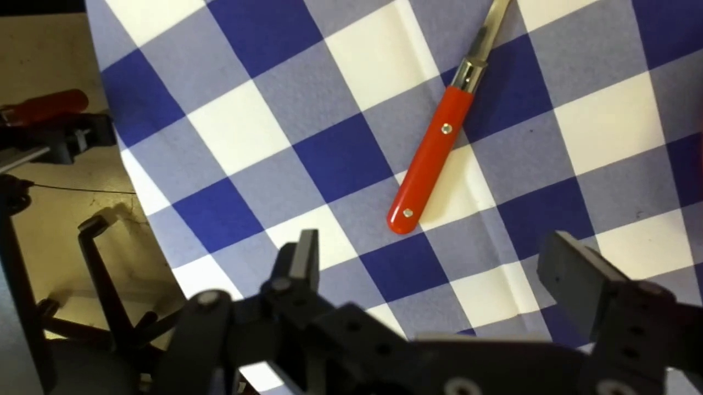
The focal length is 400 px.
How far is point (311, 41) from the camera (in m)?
0.205
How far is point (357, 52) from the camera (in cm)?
20.5
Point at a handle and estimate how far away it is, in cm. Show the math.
Position in the image: (452, 108)
Endpoints: (396, 232), (461, 90)
Apparent size = sqrt((461 - 396)^2 + (232 - 90)^2) = 156 px
Real size ≈ 8.6 cm
Depth = focal length * real size / apparent size = 400 * 8.6 / 156 = 22.1 cm
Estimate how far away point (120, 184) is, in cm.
121.8
